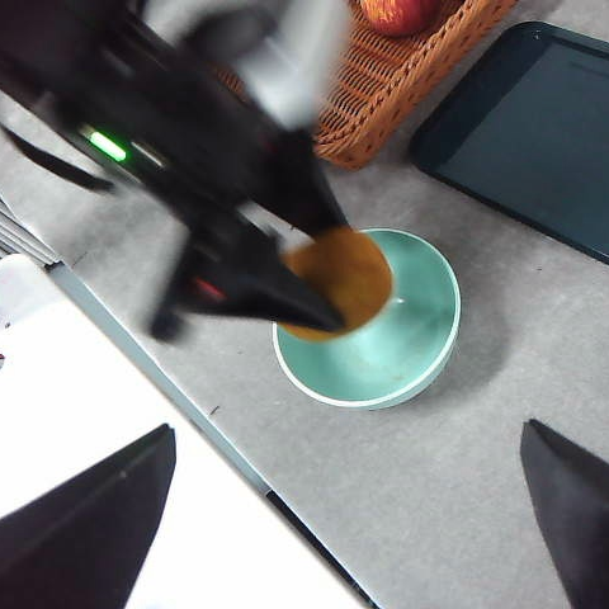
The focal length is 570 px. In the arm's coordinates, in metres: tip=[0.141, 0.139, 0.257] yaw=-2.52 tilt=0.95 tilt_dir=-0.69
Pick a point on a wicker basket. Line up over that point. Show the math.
Wicker basket: at (373, 113)
Going straight down, the gripper lands at: (493, 564)
Error right in the picture: about -0.039 m
Error up in the picture: about 0.287 m
Picture right, in the arm's axes = (cos(yaw), sin(yaw)) = (cos(-2.52), sin(-2.52)) = (-0.813, -0.582)
Picture up, in the arm's axes = (-sin(yaw), cos(yaw)) = (0.582, -0.813)
Move = error right * picture right + error up * picture up = -0.039 * (-0.813, -0.582) + 0.287 * (0.582, -0.813) = (0.199, -0.211) m
Goal = tip + move = (0.141, 0.139) + (0.199, -0.211) = (0.340, -0.072) m
Distance to move = sqrt(0.199^2 + (-0.211)^2) = 0.290 m
Already lined up (within 0.02 m)? 0.290 >= 0.02, so no
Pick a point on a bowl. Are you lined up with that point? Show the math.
Bowl: at (377, 367)
Going straight down, the gripper lands at: (493, 564)
Error right in the picture: about -0.060 m
Error up in the picture: about 0.122 m
Picture right, in the arm's axes = (cos(yaw), sin(yaw)) = (cos(-2.52), sin(-2.52)) = (-0.813, -0.582)
Picture up, in the arm's axes = (-sin(yaw), cos(yaw)) = (0.582, -0.813)
Move = error right * picture right + error up * picture up = -0.060 * (-0.813, -0.582) + 0.122 * (0.582, -0.813) = (0.120, -0.064) m
Goal = tip + move = (0.141, 0.139) + (0.120, -0.064) = (0.261, 0.075) m
Distance to move = sqrt(0.120^2 + (-0.064)^2) = 0.136 m
Lined up (within 0.02 m)? 0.136 >= 0.02, so no
